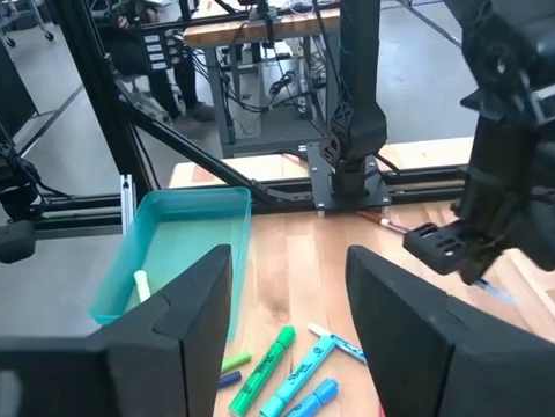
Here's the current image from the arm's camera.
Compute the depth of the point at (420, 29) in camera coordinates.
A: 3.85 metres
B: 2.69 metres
A: 3.85 metres
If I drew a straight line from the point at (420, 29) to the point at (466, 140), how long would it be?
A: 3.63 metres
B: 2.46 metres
A: 3.63 metres
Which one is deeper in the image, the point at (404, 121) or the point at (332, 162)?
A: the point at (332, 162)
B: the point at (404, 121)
B: the point at (404, 121)
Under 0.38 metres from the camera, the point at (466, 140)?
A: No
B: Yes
A: No
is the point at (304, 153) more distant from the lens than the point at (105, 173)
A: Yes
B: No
B: No
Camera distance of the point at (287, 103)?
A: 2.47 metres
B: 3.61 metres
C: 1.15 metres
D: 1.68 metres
A: 2.47 metres
